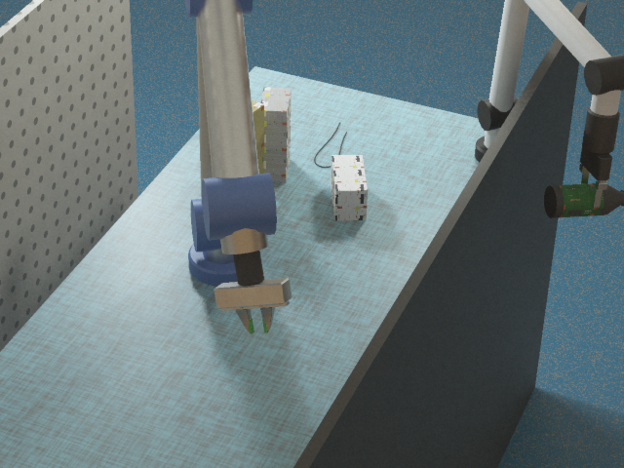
Operator: Can you see whether the spot at (420, 92) or the spot at (223, 36) is farther from the camera?
Robot: The spot at (420, 92)
Operator: Is the bottle at pixel (580, 201) more remote from the camera than the spot at (583, 292)? True or false?
Robot: False
Operator: Is the spot at (614, 156) set back farther from the camera than the box at pixel (277, 132)? True or false?
Robot: True
Operator: Of the spot at (132, 467) and the spot at (539, 15), which is a longer way from the camera?
Robot: The spot at (539, 15)
Operator: What's the z-distance of the spot at (213, 248) from the camera? A rough figure will do.
Robot: About 3.1 m
Operator: how far is the bottle at pixel (580, 201) from the box at pixel (277, 132) in real life
A rough figure will do.
Robot: About 0.6 m
